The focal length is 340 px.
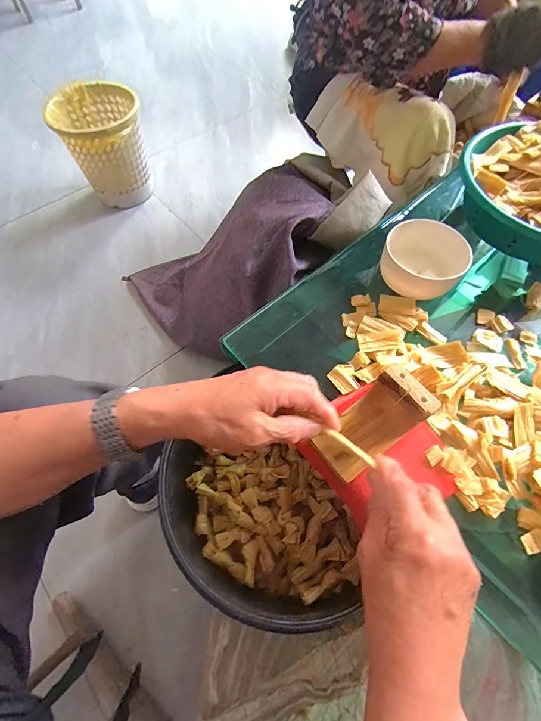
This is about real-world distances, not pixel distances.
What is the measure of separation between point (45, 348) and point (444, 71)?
1.182 m

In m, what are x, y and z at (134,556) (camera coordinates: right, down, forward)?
(-0.284, 0.410, 0.713)

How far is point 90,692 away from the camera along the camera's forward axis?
0.582 m

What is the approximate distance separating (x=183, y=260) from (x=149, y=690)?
0.989m

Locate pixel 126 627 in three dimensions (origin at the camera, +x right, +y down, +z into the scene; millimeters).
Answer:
(-274, 509, 649)

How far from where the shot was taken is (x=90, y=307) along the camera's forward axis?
974 mm

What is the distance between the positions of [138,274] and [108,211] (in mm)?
290

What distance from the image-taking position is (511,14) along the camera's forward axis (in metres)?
0.597

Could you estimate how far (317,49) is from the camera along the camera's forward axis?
0.767 m

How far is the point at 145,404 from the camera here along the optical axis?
0.873 ft

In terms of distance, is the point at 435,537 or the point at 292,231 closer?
the point at 435,537

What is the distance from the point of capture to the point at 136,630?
0.650 metres

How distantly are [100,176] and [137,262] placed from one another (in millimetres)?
280

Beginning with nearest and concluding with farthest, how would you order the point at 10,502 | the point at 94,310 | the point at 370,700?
the point at 370,700 → the point at 10,502 → the point at 94,310

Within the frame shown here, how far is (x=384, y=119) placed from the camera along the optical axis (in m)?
0.702

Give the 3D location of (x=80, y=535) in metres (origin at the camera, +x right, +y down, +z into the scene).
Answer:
(-0.395, 0.363, 0.708)

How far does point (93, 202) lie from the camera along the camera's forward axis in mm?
1126

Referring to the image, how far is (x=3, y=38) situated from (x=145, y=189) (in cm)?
135.7

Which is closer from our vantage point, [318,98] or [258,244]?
[258,244]

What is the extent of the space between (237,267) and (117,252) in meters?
0.614

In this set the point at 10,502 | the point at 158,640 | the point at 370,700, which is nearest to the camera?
the point at 370,700

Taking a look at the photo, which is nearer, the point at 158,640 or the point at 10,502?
the point at 10,502

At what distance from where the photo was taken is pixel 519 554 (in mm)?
565
